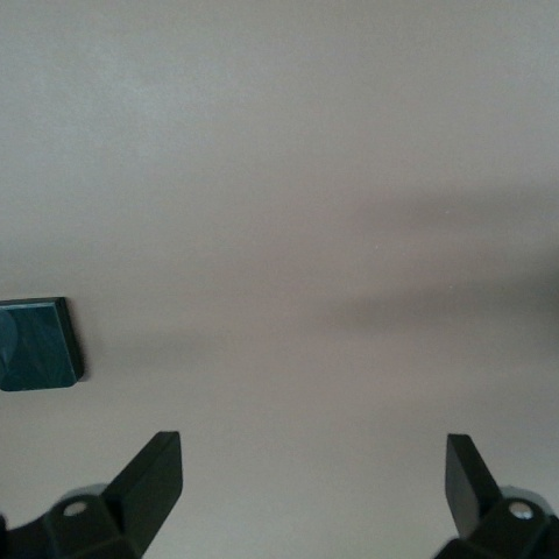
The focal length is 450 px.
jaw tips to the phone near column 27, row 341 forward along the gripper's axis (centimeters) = 23.7
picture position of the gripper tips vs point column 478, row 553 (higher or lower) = higher
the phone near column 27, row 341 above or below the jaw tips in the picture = above
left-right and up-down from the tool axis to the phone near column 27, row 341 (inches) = 10.8 to the left, then 0.8 down
